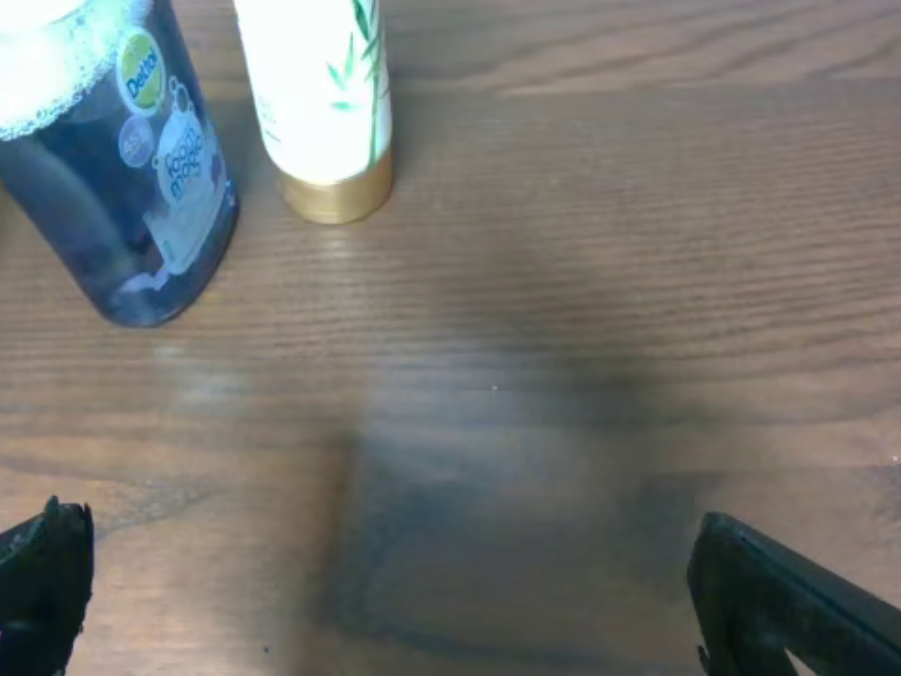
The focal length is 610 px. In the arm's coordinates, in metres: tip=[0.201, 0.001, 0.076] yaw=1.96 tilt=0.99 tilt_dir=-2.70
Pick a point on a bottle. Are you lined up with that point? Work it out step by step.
Bottle: pixel (62, 94)
Spot straight below the gripper: (410, 627)
Gap right in the image ≈ -0.082 m
Gap up in the image ≈ 0.109 m
Image right, in the arm's axes = (cos(yaw), sin(yaw)) = (cos(1.96), sin(1.96)) = (-0.379, 0.925)
Image up, in the arm's axes = (-sin(yaw), cos(yaw)) = (-0.925, -0.379)
Move = gap right × image right + gap up × image up = -0.082 × (-0.379, 0.925) + 0.109 × (-0.925, -0.379) = (-0.070, -0.117) m
Target = tip + move = (0.201, 0.001) + (-0.070, -0.117) = (0.131, -0.116) m
Distance to move = √((-0.070)² + (-0.117)²) = 0.136 m
Lined up (within 0.02 m)? 0.136 ≥ 0.02, so no
